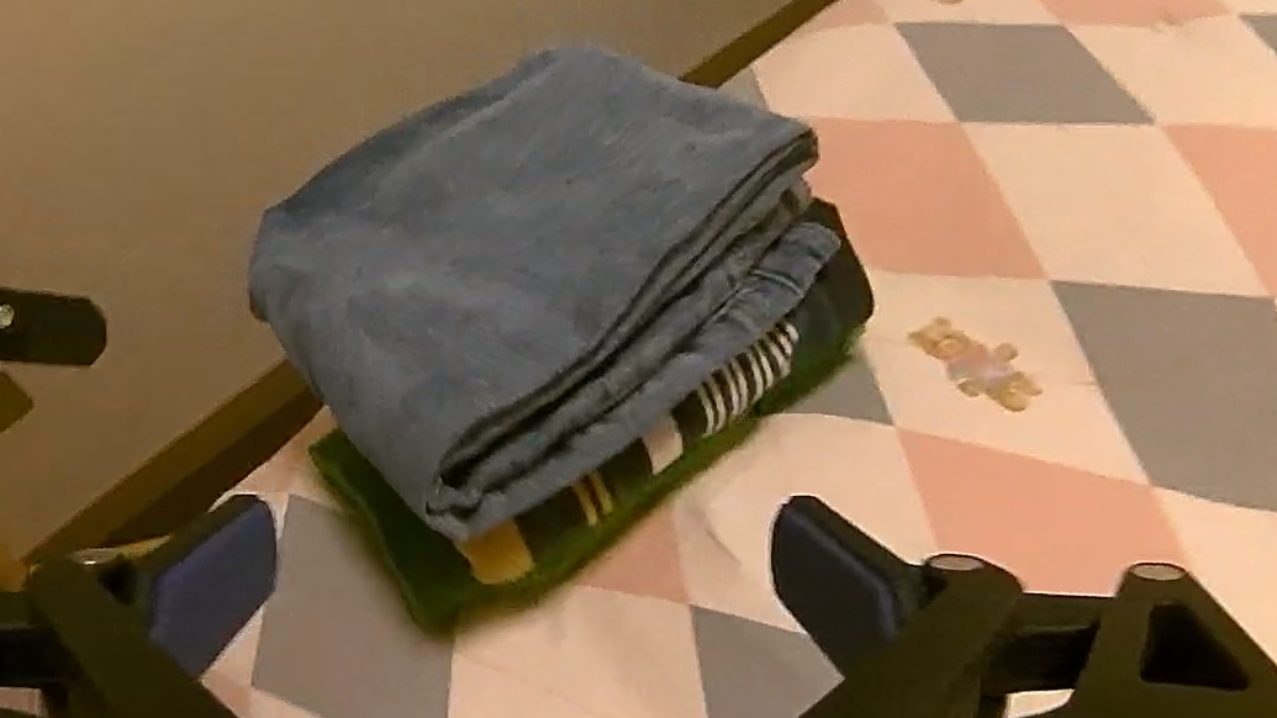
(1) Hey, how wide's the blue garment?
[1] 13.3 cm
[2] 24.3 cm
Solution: [2]
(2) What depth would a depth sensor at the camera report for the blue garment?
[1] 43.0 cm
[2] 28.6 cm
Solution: [1]
